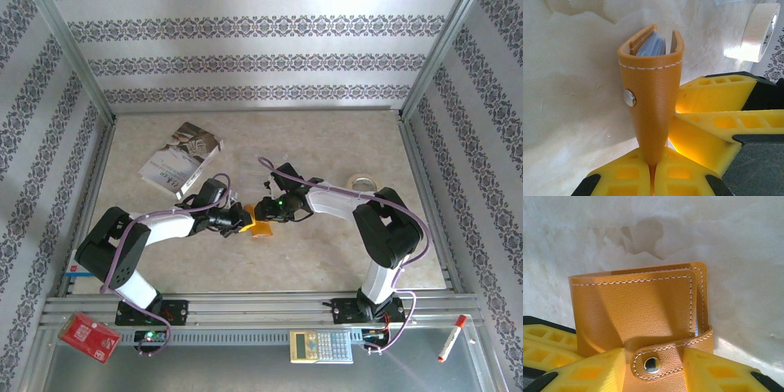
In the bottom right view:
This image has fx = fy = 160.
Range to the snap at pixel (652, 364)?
Depth: 89 millimetres.
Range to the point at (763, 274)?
Depth: 84 millimetres.
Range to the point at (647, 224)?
Depth: 115 millimetres.
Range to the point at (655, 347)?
Depth: 88 millimetres.
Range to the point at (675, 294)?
Depth: 85 millimetres.
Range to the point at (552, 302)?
Depth: 232 millimetres.
